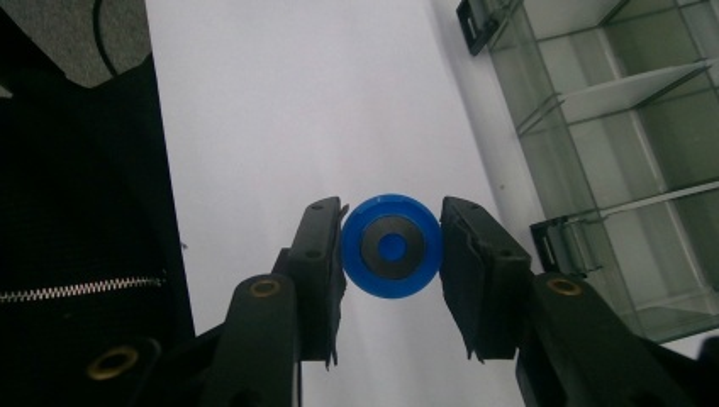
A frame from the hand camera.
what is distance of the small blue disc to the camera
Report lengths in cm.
9.2 cm

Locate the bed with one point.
bed not found

